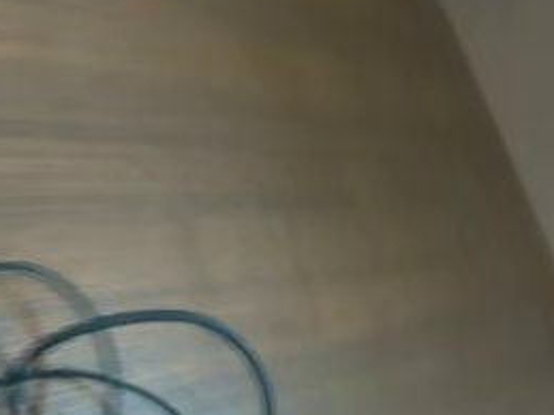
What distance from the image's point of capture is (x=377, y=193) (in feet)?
2.05

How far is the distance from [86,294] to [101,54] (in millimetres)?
166

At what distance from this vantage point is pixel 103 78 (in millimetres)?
431

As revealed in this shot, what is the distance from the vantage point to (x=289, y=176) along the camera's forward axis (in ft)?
1.77

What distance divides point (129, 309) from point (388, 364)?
0.778 feet

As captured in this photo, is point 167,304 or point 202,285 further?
point 202,285

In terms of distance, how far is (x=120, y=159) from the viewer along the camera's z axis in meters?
0.41

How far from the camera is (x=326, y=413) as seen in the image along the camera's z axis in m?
0.46

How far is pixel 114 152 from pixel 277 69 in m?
0.21

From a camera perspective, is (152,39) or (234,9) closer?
(152,39)

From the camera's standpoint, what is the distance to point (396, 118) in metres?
0.71

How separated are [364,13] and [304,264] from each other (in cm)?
34.6

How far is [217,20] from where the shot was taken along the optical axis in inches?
21.72

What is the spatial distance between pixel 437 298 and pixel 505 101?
36.4 centimetres

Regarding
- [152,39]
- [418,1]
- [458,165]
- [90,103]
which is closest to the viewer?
[90,103]

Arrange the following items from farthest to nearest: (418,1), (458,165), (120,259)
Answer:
(418,1)
(458,165)
(120,259)

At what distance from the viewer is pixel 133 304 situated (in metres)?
0.38

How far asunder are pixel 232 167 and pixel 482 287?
0.32m

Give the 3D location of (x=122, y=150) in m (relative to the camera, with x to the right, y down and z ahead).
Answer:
(-0.094, -0.035, 0.419)

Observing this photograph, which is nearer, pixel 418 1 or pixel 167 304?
pixel 167 304

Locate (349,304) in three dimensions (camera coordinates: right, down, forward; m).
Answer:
(0.051, 0.072, 0.529)

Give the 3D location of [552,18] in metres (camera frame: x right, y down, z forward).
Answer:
(0.299, -0.209, 0.872)

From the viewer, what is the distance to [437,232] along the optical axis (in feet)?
2.22
